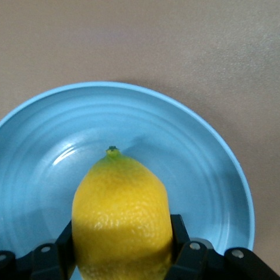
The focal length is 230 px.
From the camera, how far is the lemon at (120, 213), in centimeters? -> 11.2 centimeters, roughly.
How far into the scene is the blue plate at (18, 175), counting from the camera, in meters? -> It's about 0.164 meters away.
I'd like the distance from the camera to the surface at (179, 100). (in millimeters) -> Roughly 161 millimeters.
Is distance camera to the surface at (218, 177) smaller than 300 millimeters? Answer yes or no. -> Yes
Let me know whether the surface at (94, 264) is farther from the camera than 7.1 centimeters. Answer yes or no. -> Yes
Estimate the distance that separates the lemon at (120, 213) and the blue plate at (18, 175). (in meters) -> That's roughly 0.095 meters.
